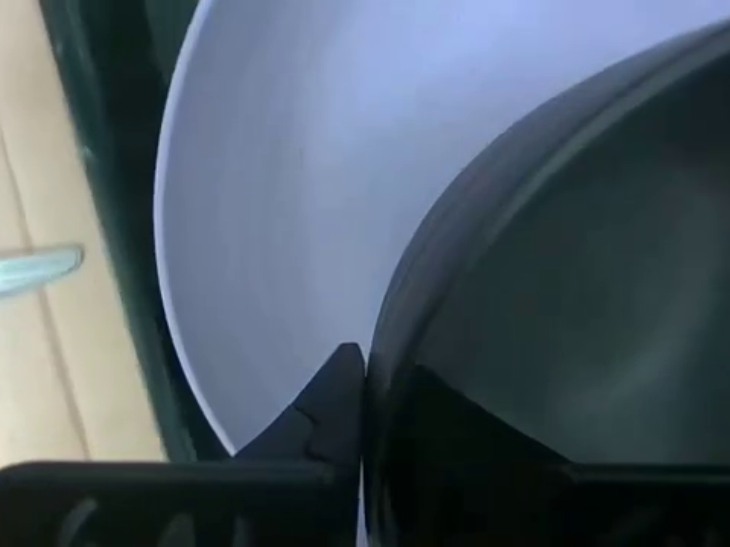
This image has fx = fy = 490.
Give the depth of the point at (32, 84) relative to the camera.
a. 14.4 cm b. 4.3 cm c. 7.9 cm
a
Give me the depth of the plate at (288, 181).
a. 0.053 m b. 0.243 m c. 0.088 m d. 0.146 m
d
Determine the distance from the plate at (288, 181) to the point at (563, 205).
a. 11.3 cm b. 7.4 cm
b
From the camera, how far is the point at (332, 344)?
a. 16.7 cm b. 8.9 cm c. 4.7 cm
a
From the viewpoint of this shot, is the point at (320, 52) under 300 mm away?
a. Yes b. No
a
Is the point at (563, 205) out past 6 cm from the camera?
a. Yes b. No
a
